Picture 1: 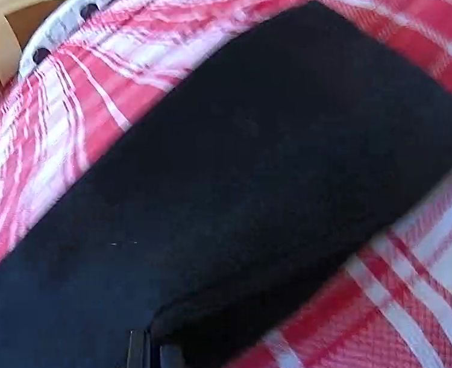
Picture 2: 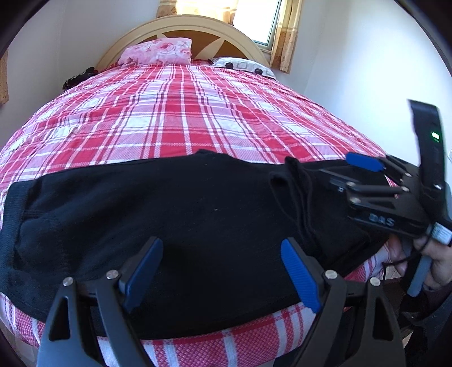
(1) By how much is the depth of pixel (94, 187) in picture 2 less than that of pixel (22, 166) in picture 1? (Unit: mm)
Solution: 356 millimeters.
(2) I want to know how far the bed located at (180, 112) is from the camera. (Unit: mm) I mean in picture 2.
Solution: About 311 millimeters.
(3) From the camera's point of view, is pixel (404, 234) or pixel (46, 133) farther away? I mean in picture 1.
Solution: Pixel (46, 133).
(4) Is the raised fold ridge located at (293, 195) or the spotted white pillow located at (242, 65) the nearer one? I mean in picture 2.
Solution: The raised fold ridge.
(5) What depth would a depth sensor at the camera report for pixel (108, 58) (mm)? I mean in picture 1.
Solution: About 629 millimeters.
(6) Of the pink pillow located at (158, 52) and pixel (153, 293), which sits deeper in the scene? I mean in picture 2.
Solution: The pink pillow located at (158, 52).
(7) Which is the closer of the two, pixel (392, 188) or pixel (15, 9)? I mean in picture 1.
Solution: Pixel (392, 188).
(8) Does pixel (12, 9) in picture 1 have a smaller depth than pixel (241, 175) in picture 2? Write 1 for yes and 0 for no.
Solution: 0
